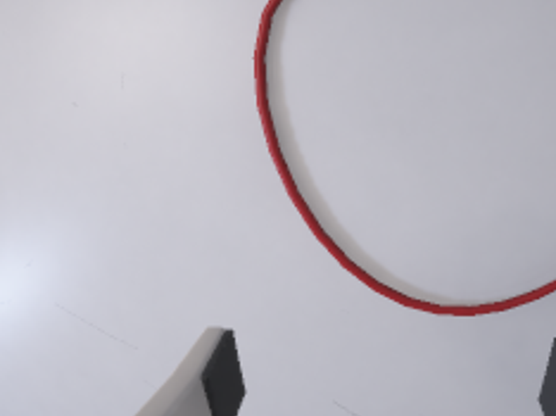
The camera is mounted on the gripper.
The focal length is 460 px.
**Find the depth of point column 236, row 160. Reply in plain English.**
It's roughly 8.4in from the lens.

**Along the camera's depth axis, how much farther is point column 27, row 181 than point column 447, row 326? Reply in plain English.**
Roughly 1.7in.

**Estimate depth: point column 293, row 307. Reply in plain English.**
It's about 9.0in away.

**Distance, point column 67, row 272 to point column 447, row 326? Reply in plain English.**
Somewhere around 8.7in.

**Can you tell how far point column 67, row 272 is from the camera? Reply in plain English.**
Depth: 10.4in.

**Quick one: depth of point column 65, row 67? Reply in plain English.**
Somewhere near 8.8in.

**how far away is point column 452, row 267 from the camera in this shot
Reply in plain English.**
The camera is 7.9in from point column 452, row 267.

